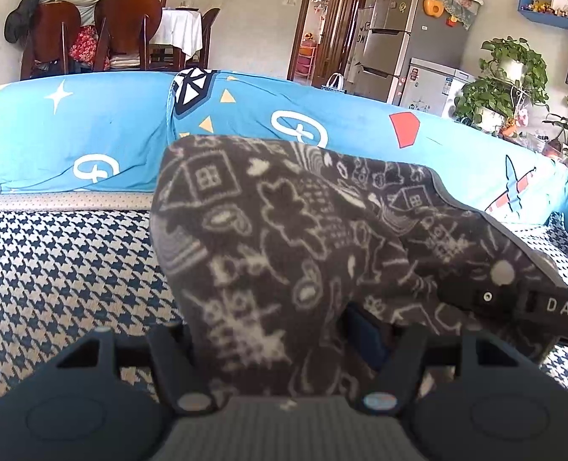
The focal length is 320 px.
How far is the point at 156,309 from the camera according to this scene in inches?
10.93

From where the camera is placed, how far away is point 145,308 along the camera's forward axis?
27.5 centimetres

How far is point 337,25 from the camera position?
12.581 ft

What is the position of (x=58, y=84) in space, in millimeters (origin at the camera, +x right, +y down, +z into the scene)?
(-336, -219, 343)

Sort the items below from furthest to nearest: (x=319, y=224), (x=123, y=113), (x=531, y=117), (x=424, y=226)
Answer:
1. (x=531, y=117)
2. (x=123, y=113)
3. (x=424, y=226)
4. (x=319, y=224)

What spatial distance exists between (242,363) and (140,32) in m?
1.662

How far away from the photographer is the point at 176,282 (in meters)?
0.114

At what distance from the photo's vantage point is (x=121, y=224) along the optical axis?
1.195 feet

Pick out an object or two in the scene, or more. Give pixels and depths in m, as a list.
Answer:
- grey patterned garment (301, 239): 0.131 m
- blue printed cushion (69, 138): 0.364 m

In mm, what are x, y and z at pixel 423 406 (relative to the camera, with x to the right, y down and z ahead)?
(29, 37, 54)

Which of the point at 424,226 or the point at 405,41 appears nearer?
the point at 424,226

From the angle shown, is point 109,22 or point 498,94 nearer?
point 109,22

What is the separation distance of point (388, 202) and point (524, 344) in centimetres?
13.0

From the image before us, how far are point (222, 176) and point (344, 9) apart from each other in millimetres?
4810

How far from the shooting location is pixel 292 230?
131 millimetres

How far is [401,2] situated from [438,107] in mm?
959

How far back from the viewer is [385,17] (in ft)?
6.682

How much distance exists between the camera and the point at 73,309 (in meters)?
0.252
